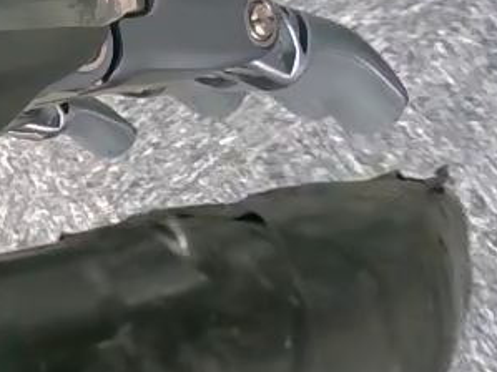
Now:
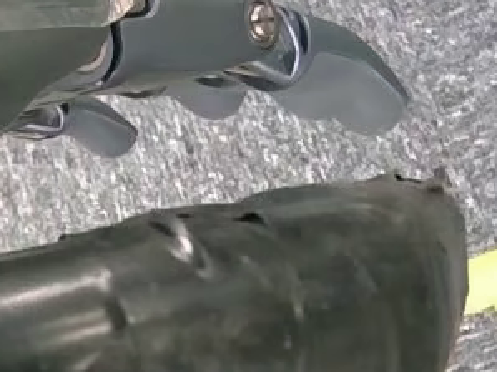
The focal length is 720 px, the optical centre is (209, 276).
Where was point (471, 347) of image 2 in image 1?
hidden
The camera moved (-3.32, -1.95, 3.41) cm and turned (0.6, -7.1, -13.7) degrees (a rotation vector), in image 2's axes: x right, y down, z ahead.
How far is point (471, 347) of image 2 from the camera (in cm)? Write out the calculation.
Same point in image 1: hidden, so can't triangulate
Depth by eye ≈ 62.2 cm
